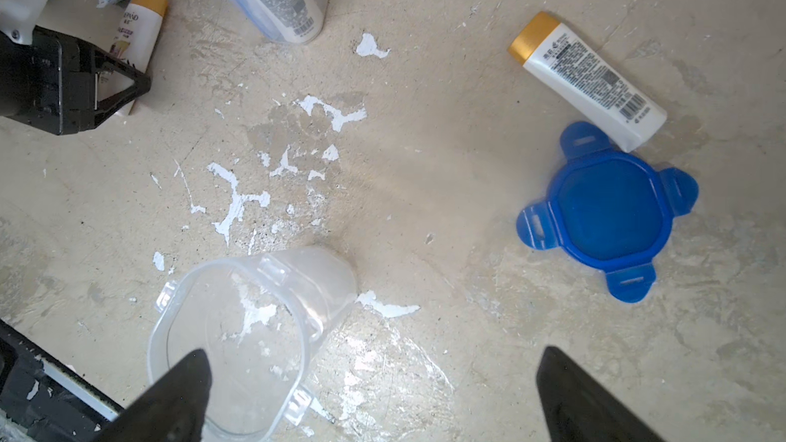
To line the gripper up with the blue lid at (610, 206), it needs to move 18.1 centimeters to the right.
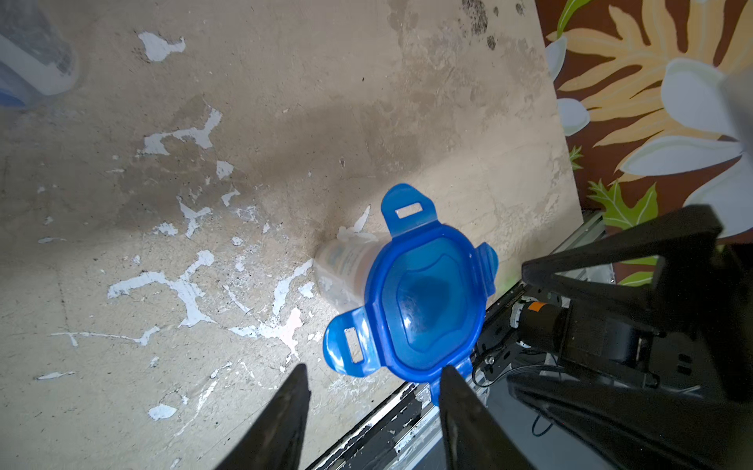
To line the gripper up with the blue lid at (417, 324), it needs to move 2.4 centimeters to the right.
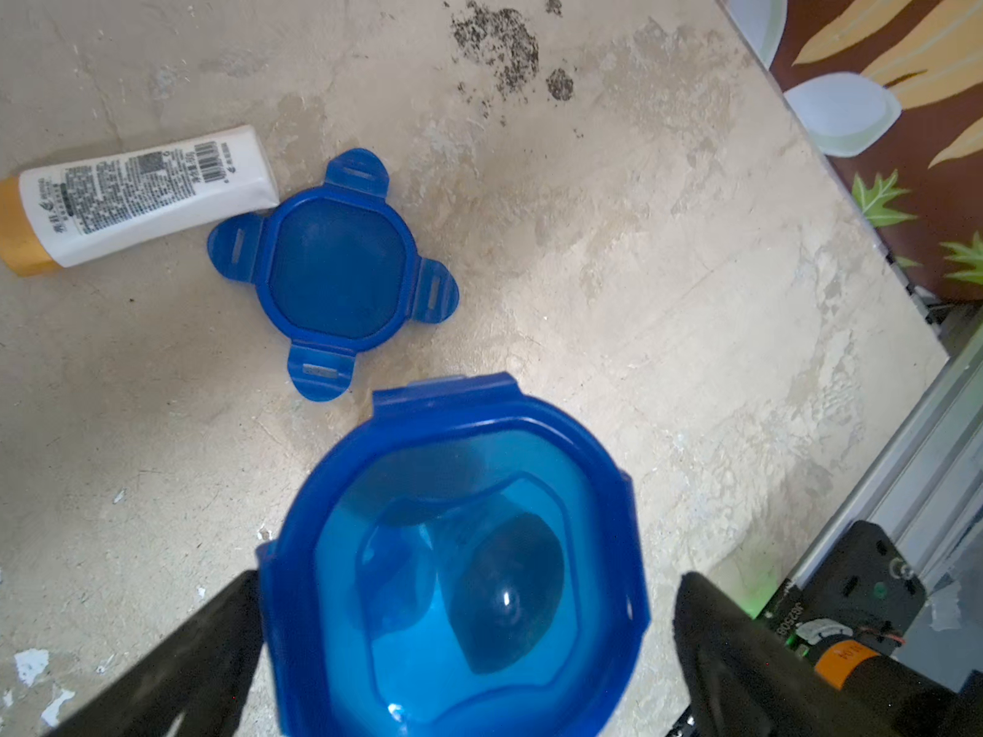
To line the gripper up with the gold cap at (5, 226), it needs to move 20.2 centimeters to the left.
